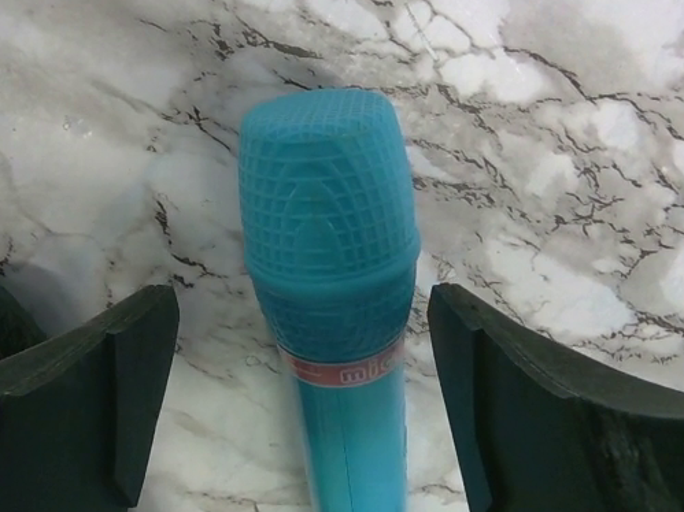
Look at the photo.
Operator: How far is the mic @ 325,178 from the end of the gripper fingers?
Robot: 48 mm
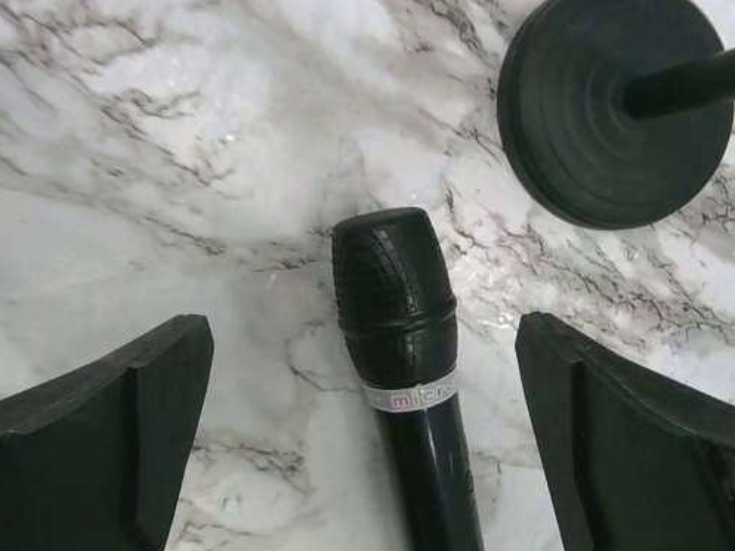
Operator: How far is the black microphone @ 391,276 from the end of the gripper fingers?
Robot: 55 mm
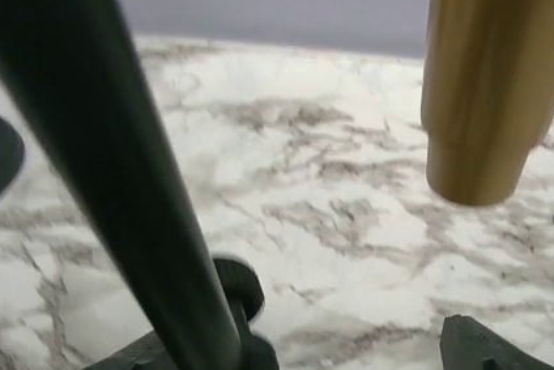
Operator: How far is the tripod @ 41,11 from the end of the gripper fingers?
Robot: 122 mm
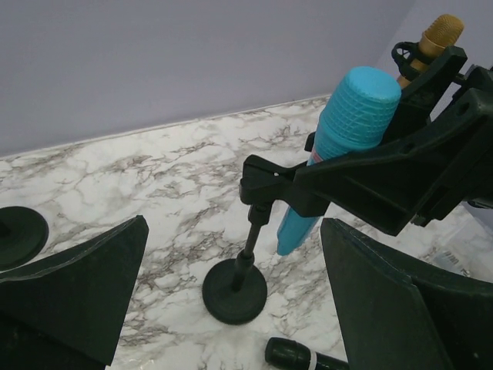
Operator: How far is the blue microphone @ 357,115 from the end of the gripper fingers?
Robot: 103 mm
